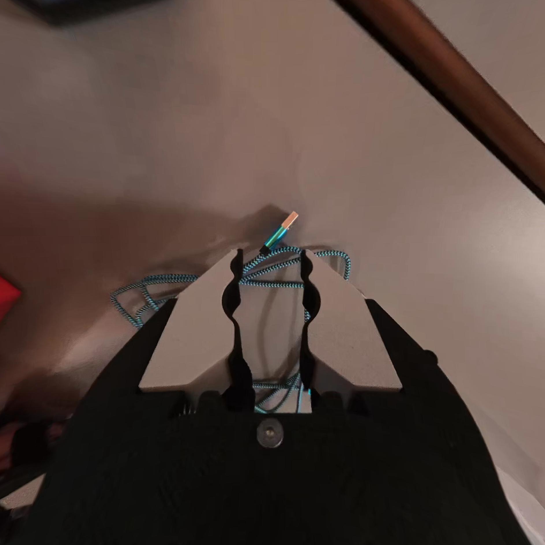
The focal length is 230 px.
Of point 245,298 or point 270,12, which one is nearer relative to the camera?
point 270,12

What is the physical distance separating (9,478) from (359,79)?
35.2 cm

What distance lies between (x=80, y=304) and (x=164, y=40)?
0.627ft

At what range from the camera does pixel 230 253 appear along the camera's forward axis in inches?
4.93

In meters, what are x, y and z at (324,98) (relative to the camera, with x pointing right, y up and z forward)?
(0.030, 0.099, 0.132)

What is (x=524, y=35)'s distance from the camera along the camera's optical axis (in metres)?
0.120

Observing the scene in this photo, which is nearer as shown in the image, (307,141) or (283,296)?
(307,141)

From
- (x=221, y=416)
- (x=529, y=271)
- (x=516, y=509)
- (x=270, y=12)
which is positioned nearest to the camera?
(x=221, y=416)

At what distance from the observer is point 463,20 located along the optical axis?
0.387 ft

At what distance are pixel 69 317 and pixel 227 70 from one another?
0.715 ft

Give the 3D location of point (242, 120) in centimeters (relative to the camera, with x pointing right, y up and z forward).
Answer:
(-1.8, 8.9, 13.7)

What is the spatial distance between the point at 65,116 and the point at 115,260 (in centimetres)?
9.1

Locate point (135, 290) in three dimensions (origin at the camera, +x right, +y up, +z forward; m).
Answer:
(-0.108, -0.015, 0.184)

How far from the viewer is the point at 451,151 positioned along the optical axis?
0.465 feet

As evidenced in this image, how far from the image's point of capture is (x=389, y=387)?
0.205 feet

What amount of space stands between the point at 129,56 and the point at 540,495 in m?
0.600

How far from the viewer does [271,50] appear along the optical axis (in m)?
0.124

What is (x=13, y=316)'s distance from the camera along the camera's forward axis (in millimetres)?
194

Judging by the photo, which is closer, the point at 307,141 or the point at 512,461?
the point at 307,141

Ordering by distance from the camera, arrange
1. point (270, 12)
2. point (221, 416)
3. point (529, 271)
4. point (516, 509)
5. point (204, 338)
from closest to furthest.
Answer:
point (221, 416)
point (204, 338)
point (270, 12)
point (529, 271)
point (516, 509)

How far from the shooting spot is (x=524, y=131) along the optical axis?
0.451ft

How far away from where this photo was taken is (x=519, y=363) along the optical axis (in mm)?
208

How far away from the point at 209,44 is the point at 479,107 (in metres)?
0.156
